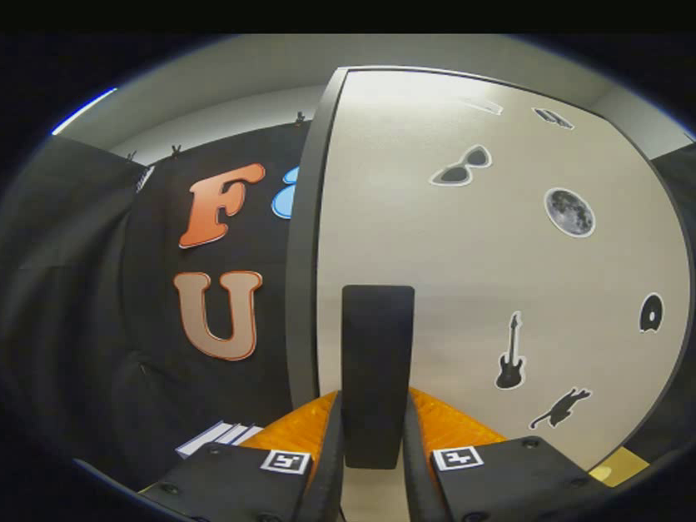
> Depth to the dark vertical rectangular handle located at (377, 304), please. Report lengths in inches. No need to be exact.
5
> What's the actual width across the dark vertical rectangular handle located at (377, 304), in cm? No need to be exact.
3
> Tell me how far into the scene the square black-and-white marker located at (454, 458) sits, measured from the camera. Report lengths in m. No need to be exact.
0.07
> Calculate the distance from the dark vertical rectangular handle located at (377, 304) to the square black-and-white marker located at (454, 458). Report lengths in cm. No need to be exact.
8
